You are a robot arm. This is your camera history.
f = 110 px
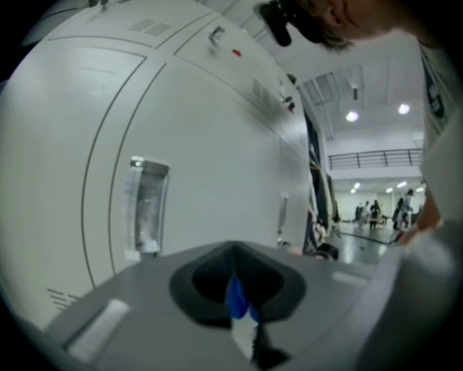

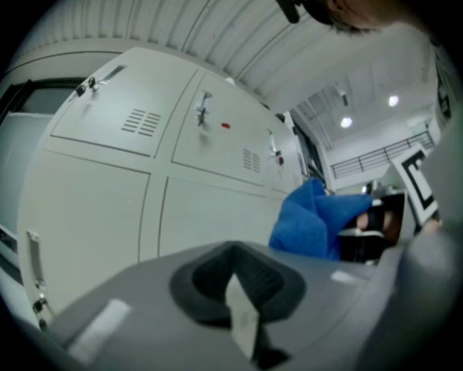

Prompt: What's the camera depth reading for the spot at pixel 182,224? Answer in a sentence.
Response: The spot at pixel 182,224 sits about 18.3 cm away.

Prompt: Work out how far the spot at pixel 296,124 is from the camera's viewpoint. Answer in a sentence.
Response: Its depth is about 370.7 cm.

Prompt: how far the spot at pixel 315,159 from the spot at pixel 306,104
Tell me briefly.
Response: Around 212.2 cm.

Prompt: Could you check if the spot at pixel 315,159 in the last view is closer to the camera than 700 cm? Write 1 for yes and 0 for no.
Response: 1

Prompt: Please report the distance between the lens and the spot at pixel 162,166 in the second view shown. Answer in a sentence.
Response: The camera is 18.6 cm from the spot at pixel 162,166 in the second view shown.

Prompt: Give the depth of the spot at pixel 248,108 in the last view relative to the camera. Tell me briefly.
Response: Roughly 40.7 cm.

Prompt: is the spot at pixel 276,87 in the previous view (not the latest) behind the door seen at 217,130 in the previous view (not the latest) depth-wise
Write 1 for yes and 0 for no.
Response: 1

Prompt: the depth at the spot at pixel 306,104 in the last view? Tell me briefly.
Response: About 312.5 cm.

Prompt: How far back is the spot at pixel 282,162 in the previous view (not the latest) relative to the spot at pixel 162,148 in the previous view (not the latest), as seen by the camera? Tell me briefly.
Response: Approximately 16.9 cm.

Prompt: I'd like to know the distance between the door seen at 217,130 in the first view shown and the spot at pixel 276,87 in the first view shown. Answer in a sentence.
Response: They're about 34.8 cm apart.

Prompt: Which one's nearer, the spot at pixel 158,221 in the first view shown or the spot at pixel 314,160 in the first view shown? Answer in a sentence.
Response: The spot at pixel 158,221 in the first view shown sits closer.

